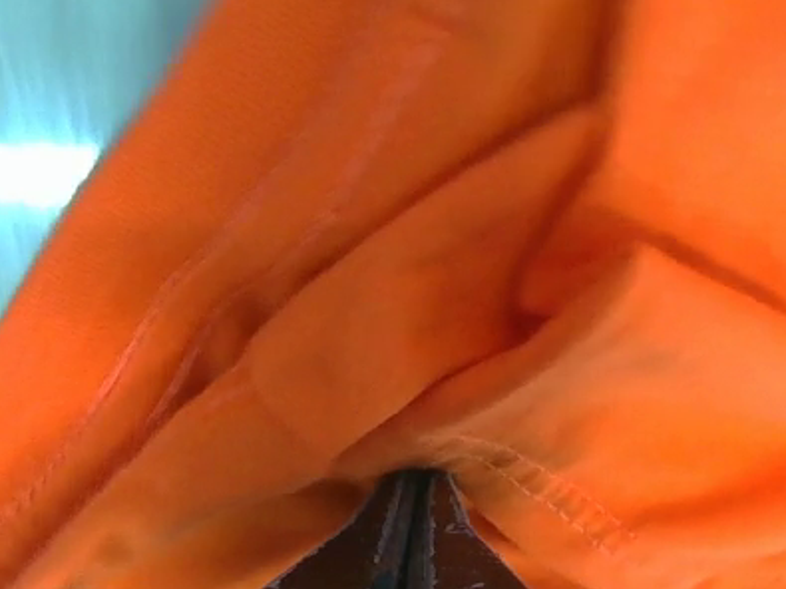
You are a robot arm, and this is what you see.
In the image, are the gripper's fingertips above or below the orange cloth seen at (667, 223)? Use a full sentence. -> The gripper's fingertips appear below the orange cloth seen at (667, 223) in the image.
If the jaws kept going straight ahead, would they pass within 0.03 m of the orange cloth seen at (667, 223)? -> no
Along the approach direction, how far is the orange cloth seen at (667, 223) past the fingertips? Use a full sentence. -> Projected onto the approach axis, the distance from the fingertips to the orange cloth seen at (667, 223) comes to 2.2 cm.
